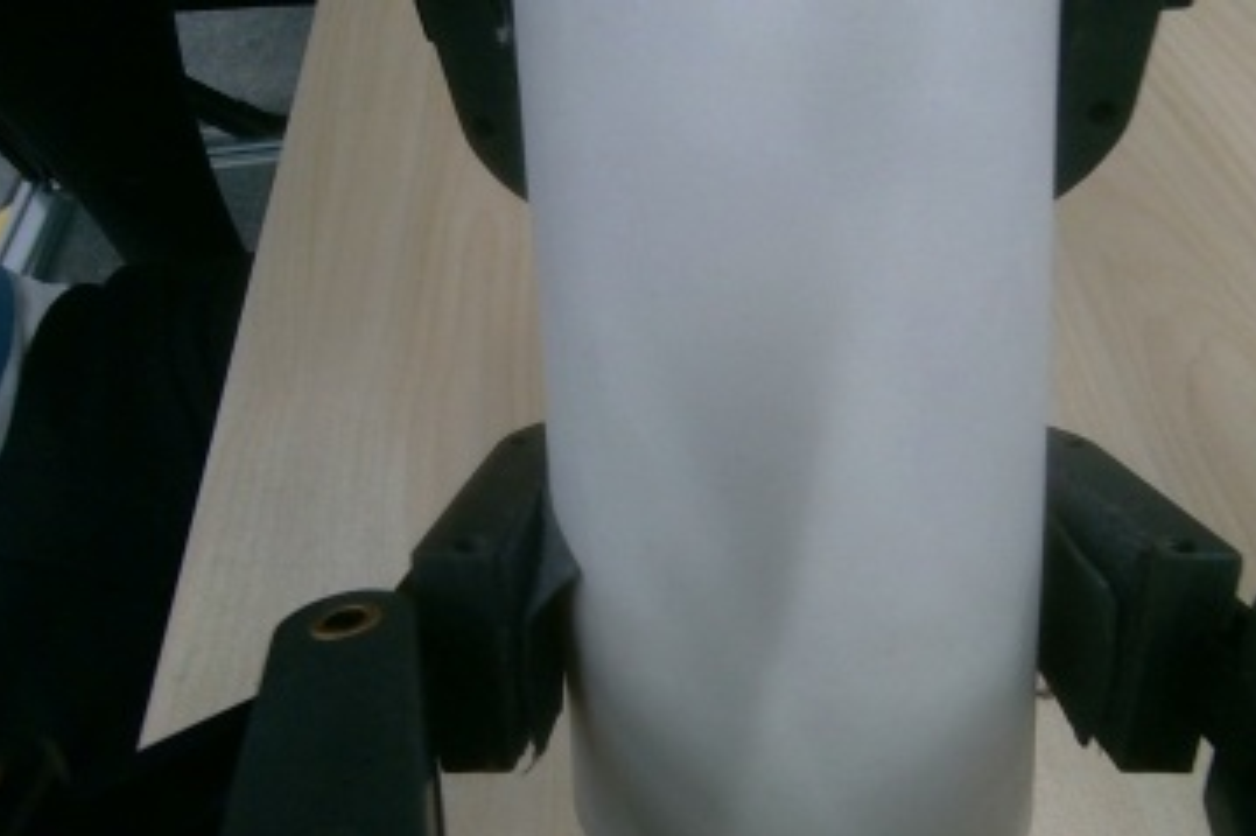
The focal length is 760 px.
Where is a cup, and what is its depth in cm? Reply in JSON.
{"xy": [795, 404], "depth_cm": 5.2}
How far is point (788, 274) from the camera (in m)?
0.051
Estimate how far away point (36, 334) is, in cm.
28.1
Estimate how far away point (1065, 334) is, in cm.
20.1
